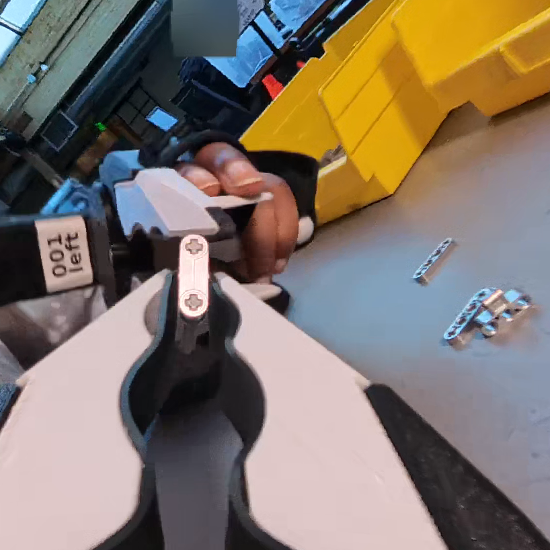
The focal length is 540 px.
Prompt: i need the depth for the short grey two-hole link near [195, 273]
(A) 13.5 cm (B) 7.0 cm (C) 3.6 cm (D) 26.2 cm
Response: A

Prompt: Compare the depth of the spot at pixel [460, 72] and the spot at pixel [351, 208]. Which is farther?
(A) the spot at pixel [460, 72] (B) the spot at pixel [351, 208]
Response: B

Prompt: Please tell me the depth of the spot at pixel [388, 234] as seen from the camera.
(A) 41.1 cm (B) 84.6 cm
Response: A

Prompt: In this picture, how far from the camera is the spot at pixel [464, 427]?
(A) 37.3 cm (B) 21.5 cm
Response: B

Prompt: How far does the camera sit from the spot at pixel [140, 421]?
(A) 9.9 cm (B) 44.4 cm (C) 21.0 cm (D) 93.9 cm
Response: A

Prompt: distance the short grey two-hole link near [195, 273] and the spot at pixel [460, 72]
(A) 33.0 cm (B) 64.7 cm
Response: A

